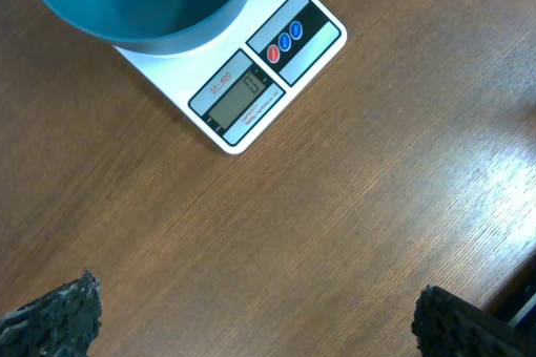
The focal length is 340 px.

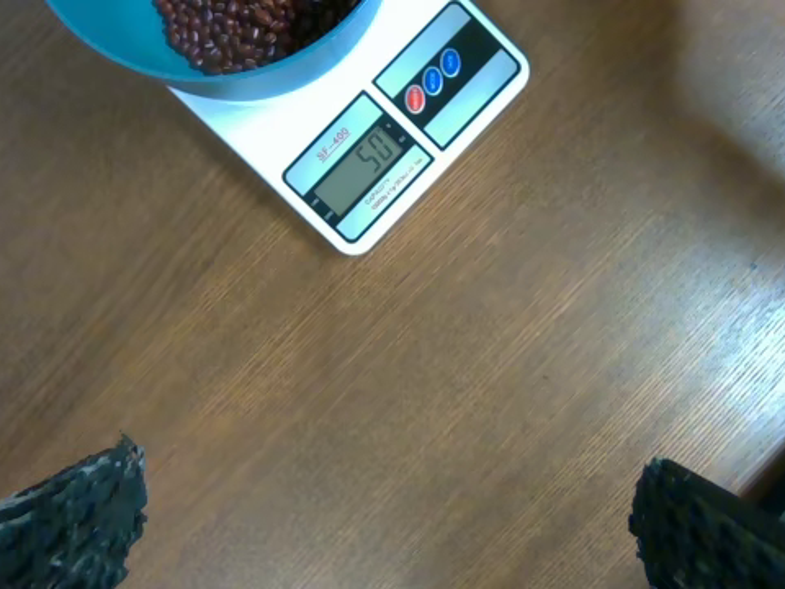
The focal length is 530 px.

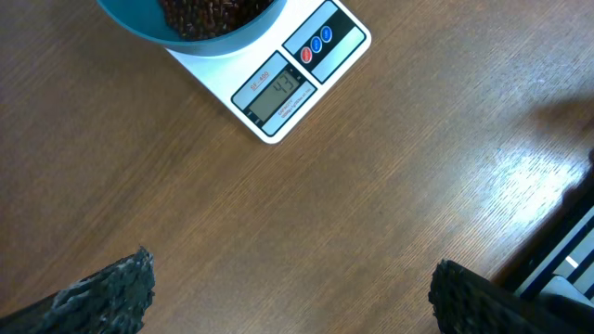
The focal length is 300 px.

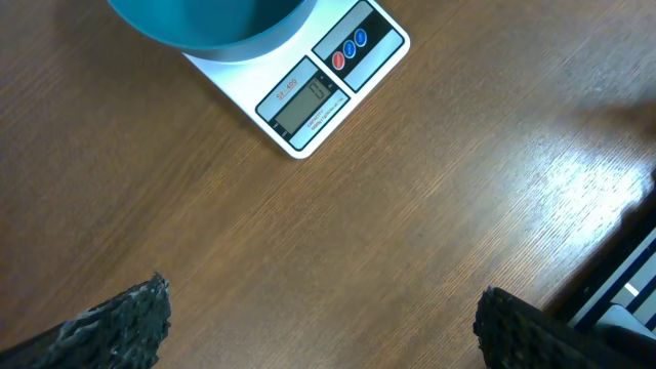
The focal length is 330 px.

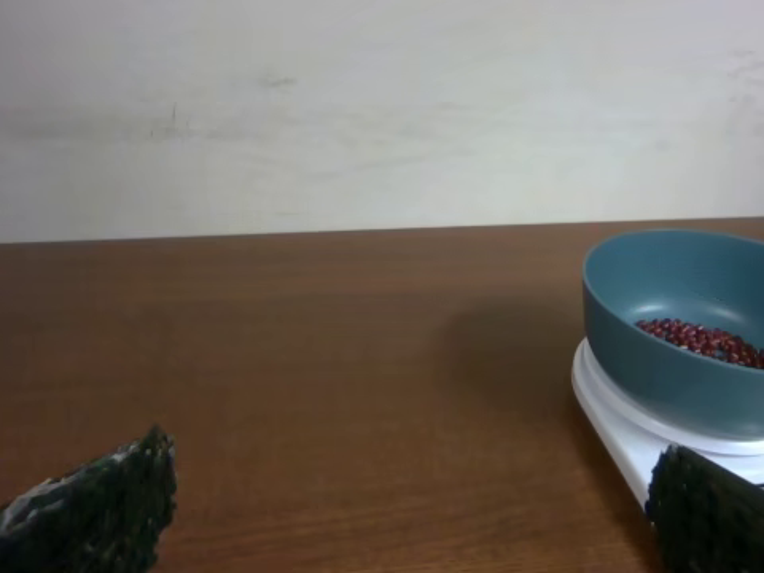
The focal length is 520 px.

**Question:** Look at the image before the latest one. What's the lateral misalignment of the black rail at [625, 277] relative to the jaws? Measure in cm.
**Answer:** 25.5 centimeters right.

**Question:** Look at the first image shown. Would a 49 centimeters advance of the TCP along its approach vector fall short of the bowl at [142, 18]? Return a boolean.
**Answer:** False

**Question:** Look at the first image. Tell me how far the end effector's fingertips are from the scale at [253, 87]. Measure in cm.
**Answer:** 23.2 centimeters.

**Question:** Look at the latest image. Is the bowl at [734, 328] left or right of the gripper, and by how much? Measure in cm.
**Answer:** 22.6 centimeters right.

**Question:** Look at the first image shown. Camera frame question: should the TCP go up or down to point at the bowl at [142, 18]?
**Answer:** Up.

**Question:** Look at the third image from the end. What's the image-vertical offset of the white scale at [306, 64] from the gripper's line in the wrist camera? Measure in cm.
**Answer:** 3.3 centimeters up.

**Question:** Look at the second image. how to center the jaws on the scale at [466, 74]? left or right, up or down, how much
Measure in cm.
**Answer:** 3.9 centimeters right / 5.3 centimeters up.

